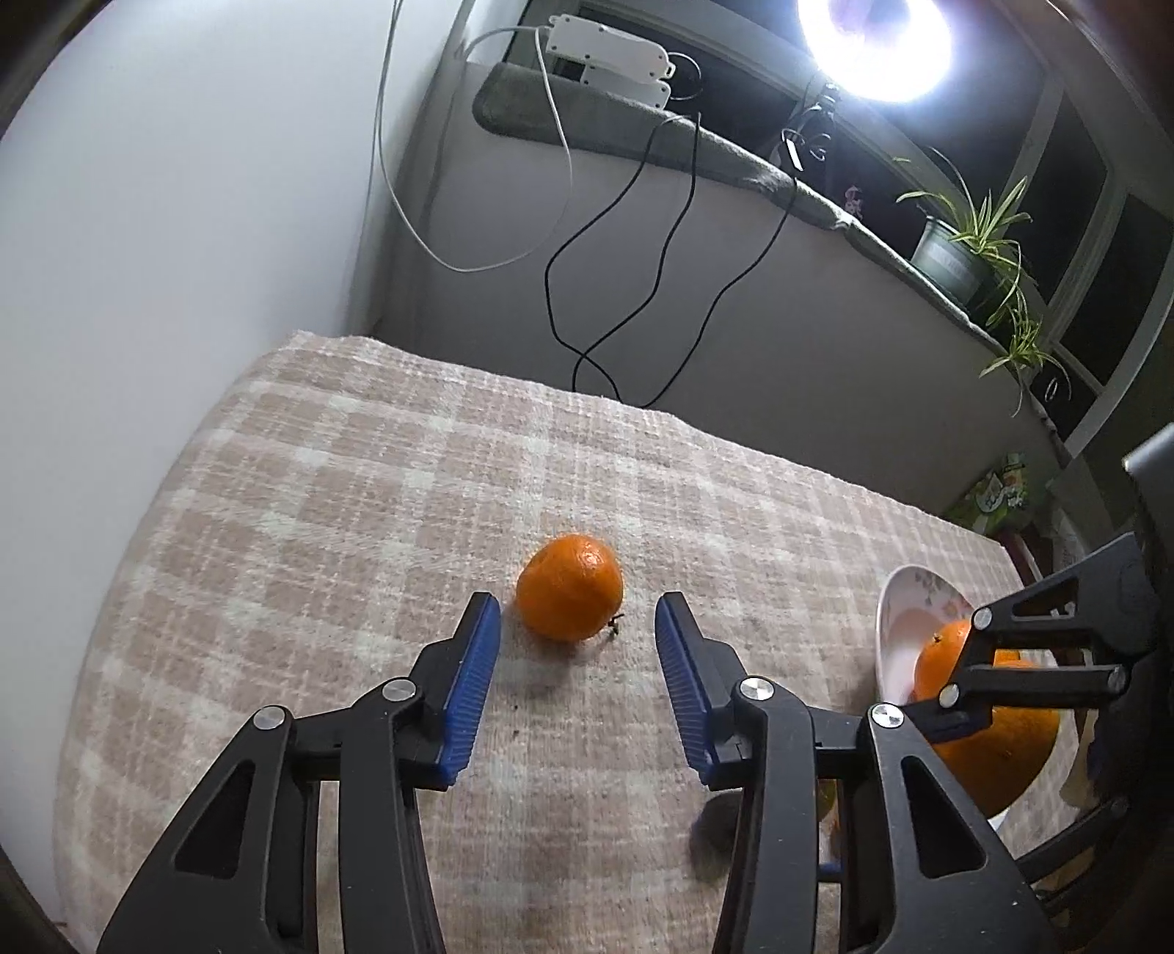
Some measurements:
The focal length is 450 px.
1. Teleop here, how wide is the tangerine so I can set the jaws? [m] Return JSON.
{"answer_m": 0.036}
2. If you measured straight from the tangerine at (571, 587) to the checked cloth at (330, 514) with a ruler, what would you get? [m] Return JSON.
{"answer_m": 0.099}
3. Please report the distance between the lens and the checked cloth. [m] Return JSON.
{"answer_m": 0.158}
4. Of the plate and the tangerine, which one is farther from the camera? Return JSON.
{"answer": "plate"}
